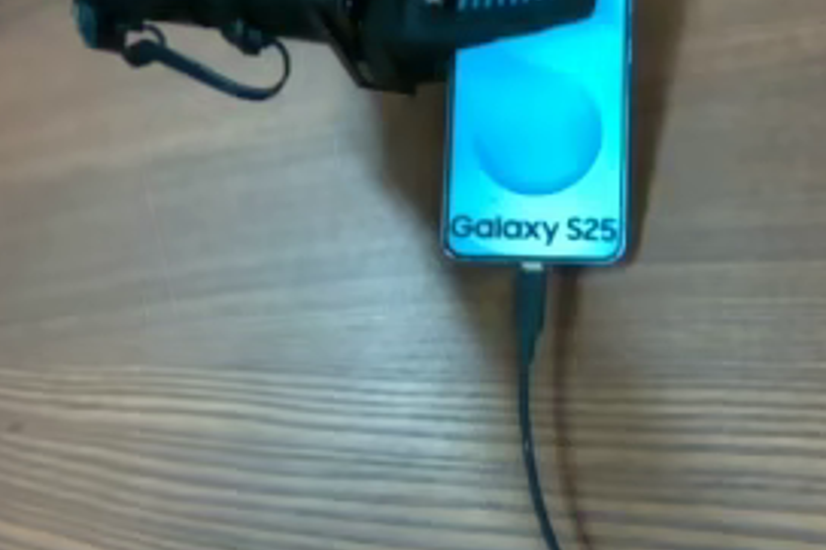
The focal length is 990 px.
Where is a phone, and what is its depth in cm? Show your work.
Pixel: (539, 86)
Opposite edges: (452, 81), (631, 84)
Span in the image = sqrt((631 - 452)^2 + (84 - 81)^2) = 179 px
Actual span ≈ 7.2 cm
Distance = focal length * actual span / span in the image = 990 * 7.2 / 179 = 39.8 cm
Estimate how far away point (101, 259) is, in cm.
54.0
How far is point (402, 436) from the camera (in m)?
0.405
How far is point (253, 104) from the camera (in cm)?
51.6
